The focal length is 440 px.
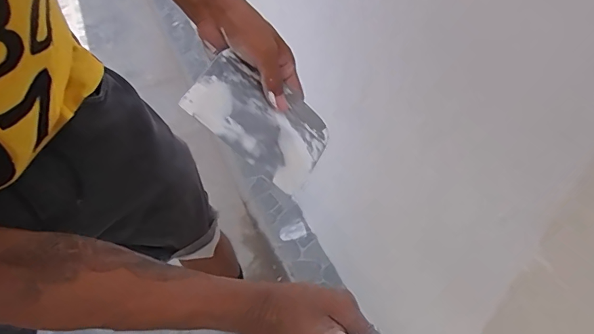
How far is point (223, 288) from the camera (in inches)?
14.98

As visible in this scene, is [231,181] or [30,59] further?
[231,181]

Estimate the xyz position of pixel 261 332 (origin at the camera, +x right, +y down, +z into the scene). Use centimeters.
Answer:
(-3.0, 14.2, 37.4)

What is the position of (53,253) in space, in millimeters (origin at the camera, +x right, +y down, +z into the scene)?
(-199, 71, 354)

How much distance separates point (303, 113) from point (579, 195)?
298 mm

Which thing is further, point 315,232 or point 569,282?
point 315,232

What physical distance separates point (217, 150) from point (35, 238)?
1047mm

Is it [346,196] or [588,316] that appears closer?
[588,316]

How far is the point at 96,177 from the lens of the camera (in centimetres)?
54.6

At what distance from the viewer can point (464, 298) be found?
0.71 metres

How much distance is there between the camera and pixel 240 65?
42.8cm

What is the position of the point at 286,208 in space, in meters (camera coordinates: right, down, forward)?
(-0.032, 0.119, 1.259)

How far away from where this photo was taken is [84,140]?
1.737 feet

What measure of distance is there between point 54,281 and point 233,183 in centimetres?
98.7

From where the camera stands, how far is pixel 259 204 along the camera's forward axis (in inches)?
50.33

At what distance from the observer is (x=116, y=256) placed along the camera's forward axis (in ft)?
1.22

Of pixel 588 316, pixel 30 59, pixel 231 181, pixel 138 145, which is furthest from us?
pixel 231 181

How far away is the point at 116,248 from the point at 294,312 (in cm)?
16.6

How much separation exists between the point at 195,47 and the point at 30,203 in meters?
1.40

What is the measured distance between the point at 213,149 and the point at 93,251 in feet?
3.46

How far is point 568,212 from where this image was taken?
19.1 centimetres

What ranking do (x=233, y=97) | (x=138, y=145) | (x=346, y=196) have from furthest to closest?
(x=346, y=196)
(x=138, y=145)
(x=233, y=97)

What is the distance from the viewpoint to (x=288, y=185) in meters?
0.42
